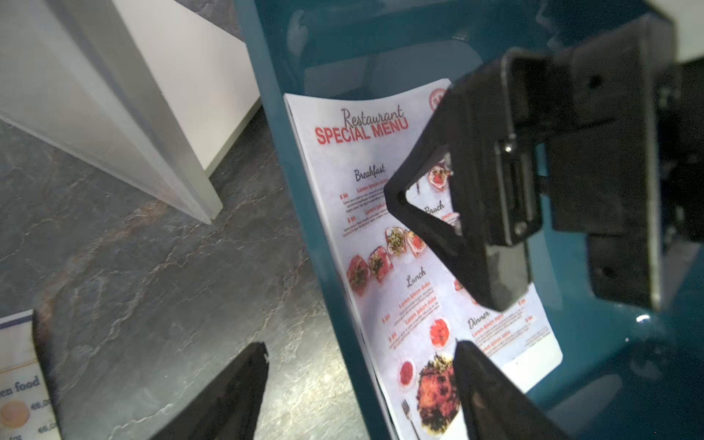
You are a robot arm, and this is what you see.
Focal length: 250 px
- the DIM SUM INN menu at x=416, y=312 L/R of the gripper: right
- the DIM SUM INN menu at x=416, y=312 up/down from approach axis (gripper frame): down: 26 mm
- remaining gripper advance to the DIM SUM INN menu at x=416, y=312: 45 mm
